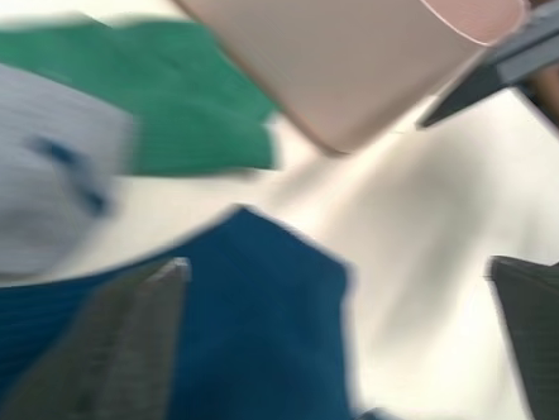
Operator: Need the closer of point (297, 282) and point (48, 243) to the camera.
Robot: Between point (297, 282) and point (48, 243), the one closer to the camera is point (48, 243).
Operator: What distance is point (76, 273) from the camera at?
Robot: Point (76, 273) has a depth from the camera of 170 mm.
Operator: So how far away from us is point (315, 14) in this picture?
Robot: The z-distance from the camera to point (315, 14) is 247 mm.
